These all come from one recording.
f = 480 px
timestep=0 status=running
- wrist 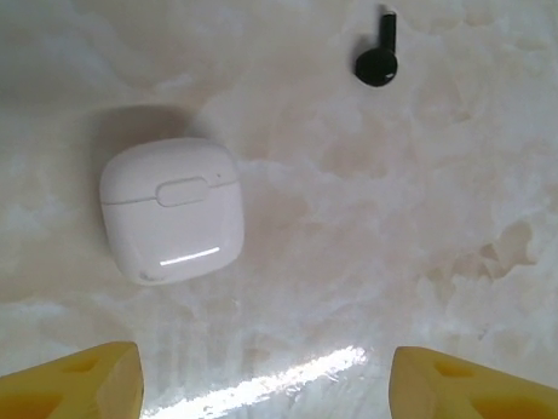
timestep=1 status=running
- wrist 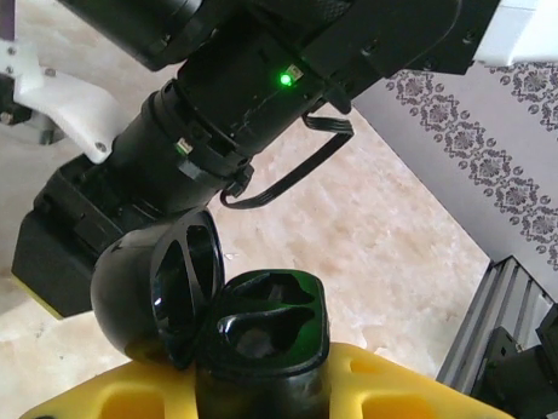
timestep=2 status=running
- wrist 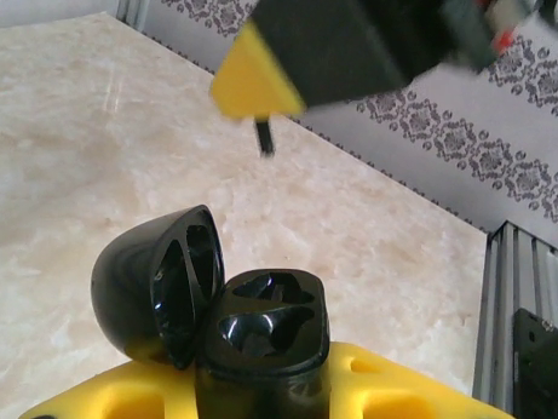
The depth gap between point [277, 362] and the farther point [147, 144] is 48cm.
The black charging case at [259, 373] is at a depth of 6cm.
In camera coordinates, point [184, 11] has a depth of 81cm.
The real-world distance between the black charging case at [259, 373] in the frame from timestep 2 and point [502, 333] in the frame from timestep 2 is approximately 54cm.
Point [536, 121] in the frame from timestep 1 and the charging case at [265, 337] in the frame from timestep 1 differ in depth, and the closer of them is the charging case at [265, 337] in the frame from timestep 1.
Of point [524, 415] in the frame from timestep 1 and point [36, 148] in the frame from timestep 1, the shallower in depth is point [36, 148] in the frame from timestep 1.
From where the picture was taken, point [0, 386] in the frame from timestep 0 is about 7cm away.
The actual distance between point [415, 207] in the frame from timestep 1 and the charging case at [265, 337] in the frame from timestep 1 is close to 65cm.
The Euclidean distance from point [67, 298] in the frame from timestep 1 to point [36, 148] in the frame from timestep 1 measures 17cm.
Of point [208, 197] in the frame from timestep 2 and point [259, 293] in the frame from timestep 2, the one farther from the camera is point [208, 197] in the frame from timestep 2.
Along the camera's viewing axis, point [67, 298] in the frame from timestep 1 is 24cm out.
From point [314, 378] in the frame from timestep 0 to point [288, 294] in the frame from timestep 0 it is 4cm.
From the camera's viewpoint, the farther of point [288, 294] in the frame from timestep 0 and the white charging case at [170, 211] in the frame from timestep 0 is point [288, 294] in the frame from timestep 0.
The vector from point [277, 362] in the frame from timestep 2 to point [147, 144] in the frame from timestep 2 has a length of 51cm.
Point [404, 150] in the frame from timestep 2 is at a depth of 76cm.
